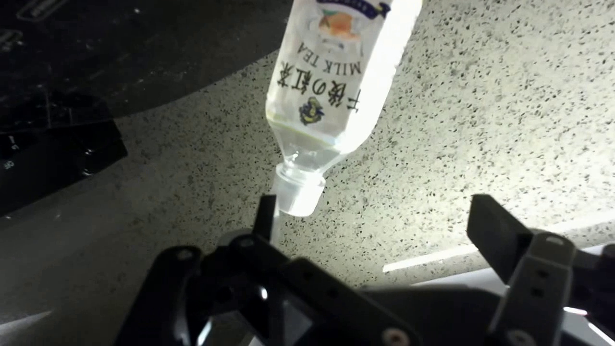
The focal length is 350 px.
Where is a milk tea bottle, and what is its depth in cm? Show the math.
Position in the image: (332, 72)
Edge pixels: (272, 74), (379, 116)
Apparent size = √((379 - 272)² + (116 - 74)²) = 115 px
Real size ≈ 6.0 cm
Distance from the camera = focal length × real size / apparent size = 350 × 6.0 / 115 = 18.3 cm
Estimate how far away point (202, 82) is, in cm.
33.2
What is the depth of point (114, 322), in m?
0.54
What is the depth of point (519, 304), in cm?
7.9
